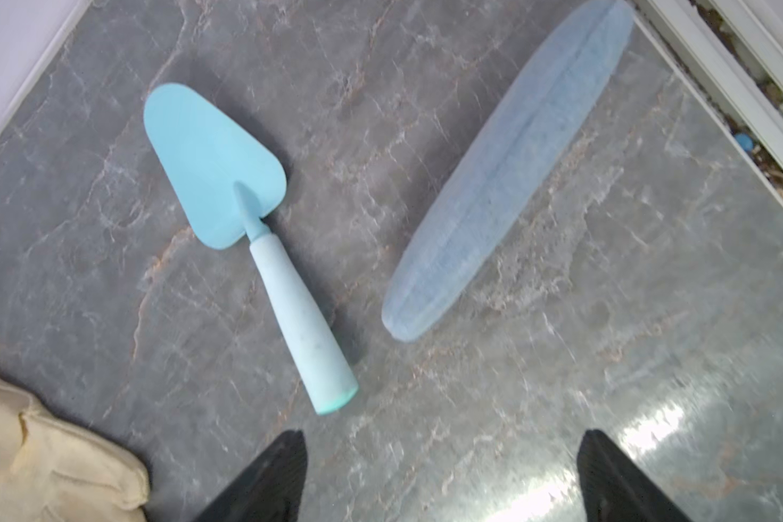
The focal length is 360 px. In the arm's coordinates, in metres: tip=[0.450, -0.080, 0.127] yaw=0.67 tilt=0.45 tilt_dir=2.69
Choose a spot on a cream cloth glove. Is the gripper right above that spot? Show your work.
Cream cloth glove: pixel (50, 488)
Where the gripper would land: (479, 333)
Error right in the picture ~ -0.325 m
Error up in the picture ~ -0.134 m
Picture right, in the arm's axes = (cos(yaw), sin(yaw)) = (cos(0.67), sin(0.67)) = (0.784, 0.621)
Picture up, in the arm's axes = (-sin(yaw), cos(yaw)) = (-0.621, 0.784)
Move = error right * picture right + error up * picture up = -0.325 * (0.784, 0.621) + (-0.134) * (-0.621, 0.784) = (-0.172, -0.307) m
New position = tip + move = (0.450, -0.080) + (-0.172, -0.307) = (0.278, -0.387) m
Distance to move = sqrt((-0.172)**2 + (-0.307)**2) = 0.352 m
Lined up (within 0.02 m)? 0.352 >= 0.02, so no
